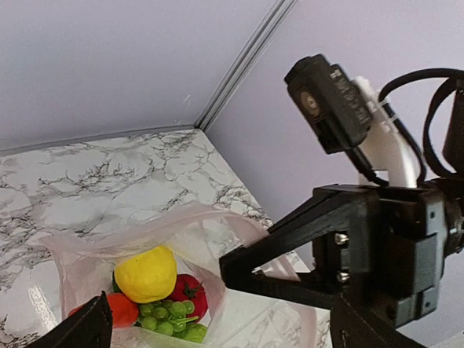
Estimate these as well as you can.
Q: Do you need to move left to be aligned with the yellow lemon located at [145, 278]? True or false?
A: True
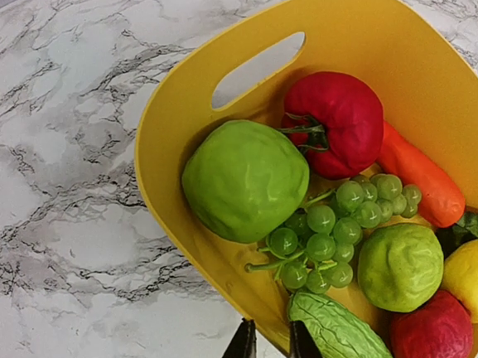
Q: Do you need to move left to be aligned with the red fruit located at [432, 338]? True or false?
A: False
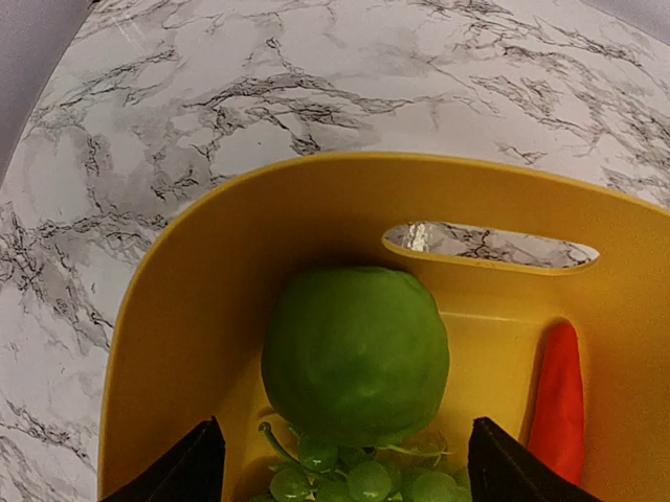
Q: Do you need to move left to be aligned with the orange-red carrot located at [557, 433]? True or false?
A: False
